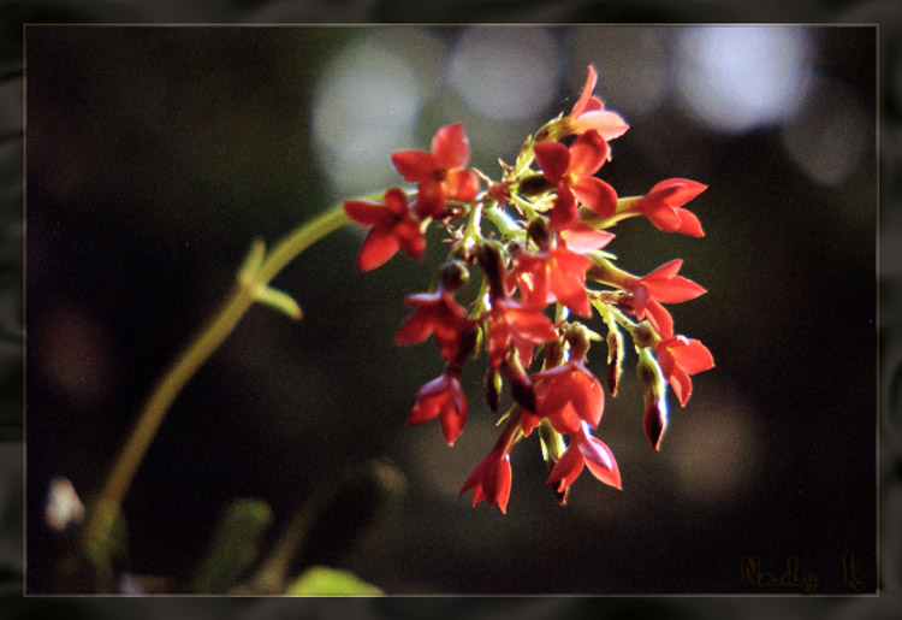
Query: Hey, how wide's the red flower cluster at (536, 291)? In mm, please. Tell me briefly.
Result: Approximately 56mm.
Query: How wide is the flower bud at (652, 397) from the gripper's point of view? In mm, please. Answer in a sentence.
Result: I'd estimate 4mm.
